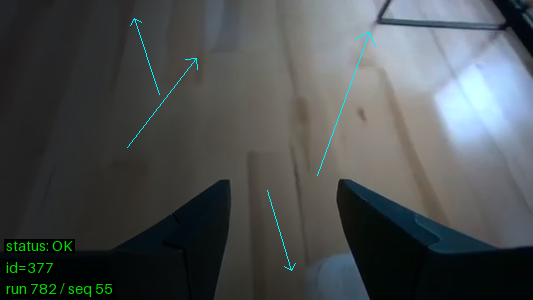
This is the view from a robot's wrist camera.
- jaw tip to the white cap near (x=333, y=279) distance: 139 mm
